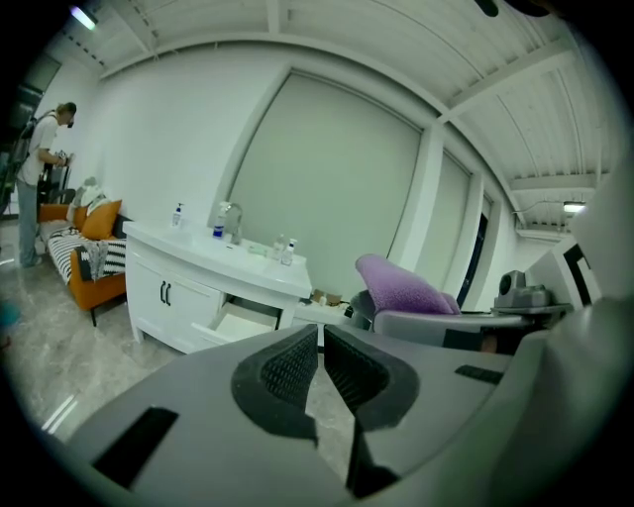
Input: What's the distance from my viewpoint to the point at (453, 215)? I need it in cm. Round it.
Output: around 147 centimeters
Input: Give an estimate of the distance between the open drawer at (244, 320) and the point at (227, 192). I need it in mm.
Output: around 964 millimeters
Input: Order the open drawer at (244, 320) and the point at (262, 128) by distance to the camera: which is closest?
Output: the open drawer at (244, 320)
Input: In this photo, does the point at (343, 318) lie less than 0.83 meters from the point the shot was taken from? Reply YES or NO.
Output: NO
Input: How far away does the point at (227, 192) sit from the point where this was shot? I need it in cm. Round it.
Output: around 103 centimeters
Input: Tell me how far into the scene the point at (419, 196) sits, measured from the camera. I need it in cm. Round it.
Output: around 119 centimeters
